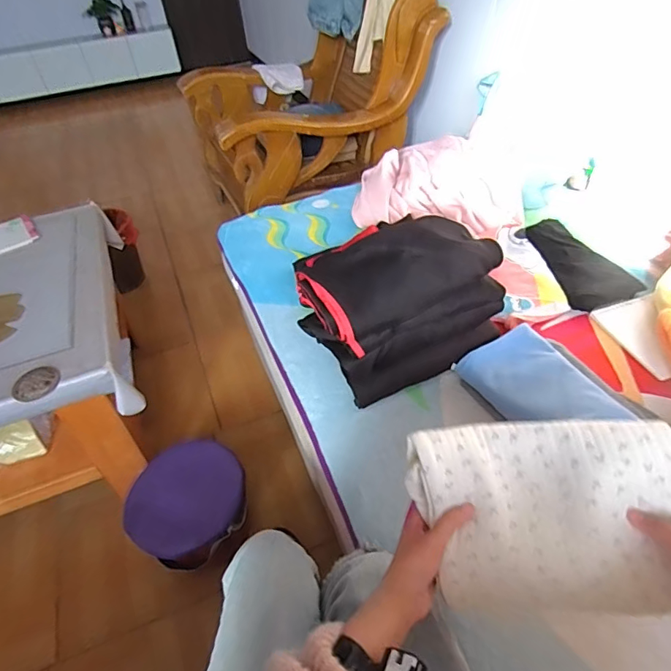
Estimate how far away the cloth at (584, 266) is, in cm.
98.3
